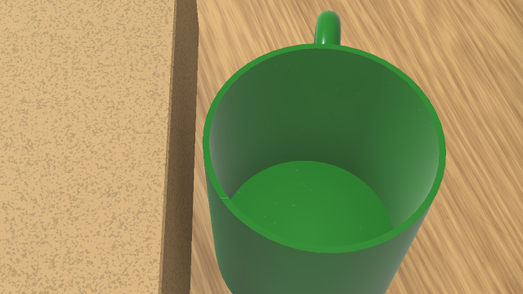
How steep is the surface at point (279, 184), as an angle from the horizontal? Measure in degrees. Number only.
0
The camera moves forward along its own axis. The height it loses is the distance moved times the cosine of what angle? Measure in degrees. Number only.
30
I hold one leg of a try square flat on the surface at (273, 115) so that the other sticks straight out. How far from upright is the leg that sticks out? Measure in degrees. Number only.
89
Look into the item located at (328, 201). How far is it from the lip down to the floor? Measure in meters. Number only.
0.08
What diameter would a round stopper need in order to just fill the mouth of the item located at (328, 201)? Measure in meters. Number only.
0.08
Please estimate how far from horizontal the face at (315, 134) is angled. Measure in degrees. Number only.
89
